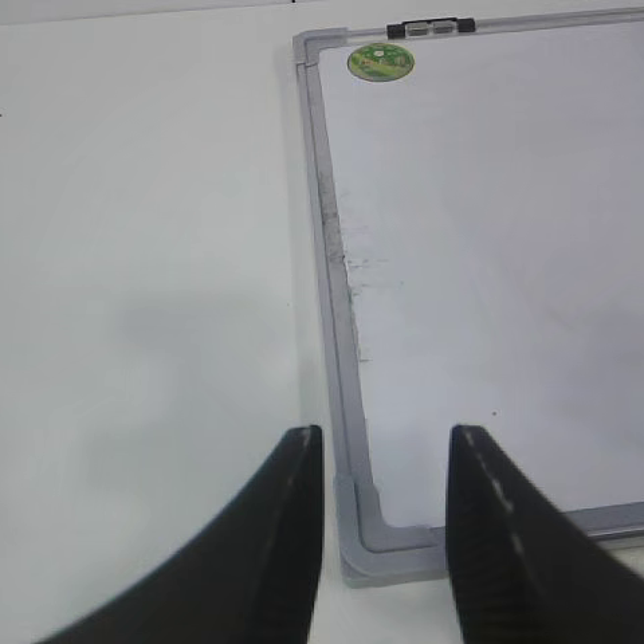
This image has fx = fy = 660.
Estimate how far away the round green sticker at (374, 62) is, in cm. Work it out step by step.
Real span ~ 5.4 cm
Opposite edges: (348, 62), (413, 62)
Span in pixels = 413 - 348 = 65 px
Distance from the camera = focal length * real span / span in pixels = 660 * 5.4 / 65 = 54.8 cm
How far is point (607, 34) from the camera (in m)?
0.56
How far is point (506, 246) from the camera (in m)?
0.41
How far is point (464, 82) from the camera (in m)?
0.52
